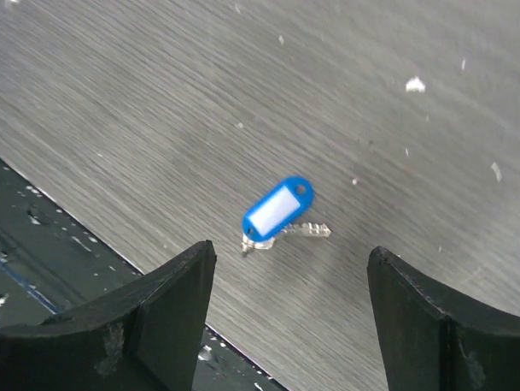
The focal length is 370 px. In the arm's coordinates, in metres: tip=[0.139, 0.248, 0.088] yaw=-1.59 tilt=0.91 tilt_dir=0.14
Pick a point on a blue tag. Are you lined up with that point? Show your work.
Blue tag: at (287, 200)
Going straight down, the gripper lands at: (315, 242)
Error right in the picture ≈ -0.016 m
Error up in the picture ≈ 0.025 m
Picture right, in the arm's axes = (cos(yaw), sin(yaw)) = (cos(-1.59), sin(-1.59)) = (-0.019, -1.000)
Picture up, in the arm's axes = (-sin(yaw), cos(yaw)) = (1.000, -0.019)
Move = error right · picture right + error up · picture up = -0.016 · (-0.019, -1.000) + 0.025 · (1.000, -0.019) = (0.025, 0.016) m
Target = tip + move = (0.139, 0.248) + (0.025, 0.016) = (0.164, 0.264) m
Length of the move = √(0.025² + 0.016²) = 0.030 m
Lined up (within 0.02 m)? 0.030 ≥ 0.02, so no
